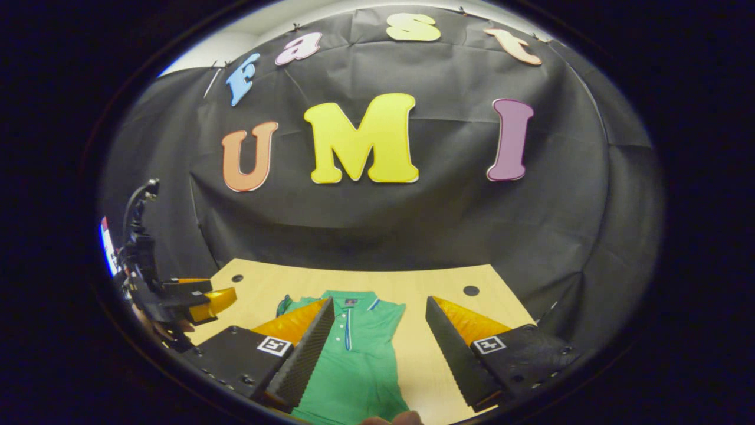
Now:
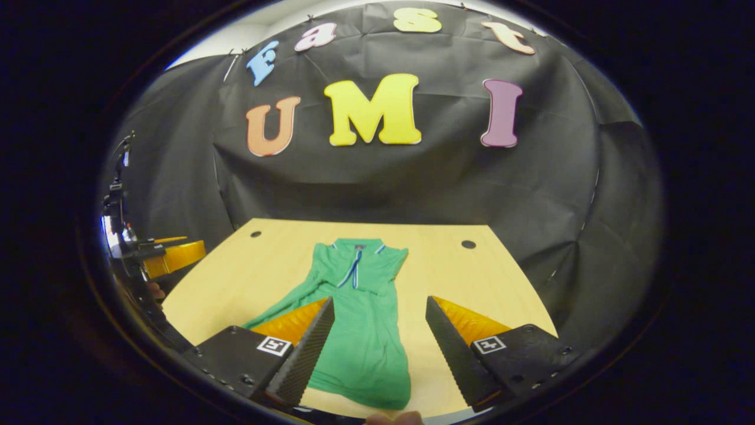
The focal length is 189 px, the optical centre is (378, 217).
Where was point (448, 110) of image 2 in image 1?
[451, 139]
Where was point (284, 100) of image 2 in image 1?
[260, 125]
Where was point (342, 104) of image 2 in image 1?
[325, 133]
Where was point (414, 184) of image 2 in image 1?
[410, 227]
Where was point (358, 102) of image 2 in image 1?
[343, 130]
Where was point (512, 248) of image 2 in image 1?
[515, 286]
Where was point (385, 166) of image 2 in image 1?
[376, 208]
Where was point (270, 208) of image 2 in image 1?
[252, 249]
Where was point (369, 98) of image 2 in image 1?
[356, 125]
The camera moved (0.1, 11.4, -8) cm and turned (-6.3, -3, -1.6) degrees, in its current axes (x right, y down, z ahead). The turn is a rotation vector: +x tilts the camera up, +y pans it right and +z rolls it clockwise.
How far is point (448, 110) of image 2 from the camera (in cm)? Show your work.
Same point in image 1: (451, 139)
Lens distortion: too large to triangulate
Depth by eye ≈ 51.7 cm
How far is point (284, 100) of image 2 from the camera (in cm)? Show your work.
Same point in image 1: (260, 125)
Lens distortion: too large to triangulate
Depth by eye ≈ 58.0 cm
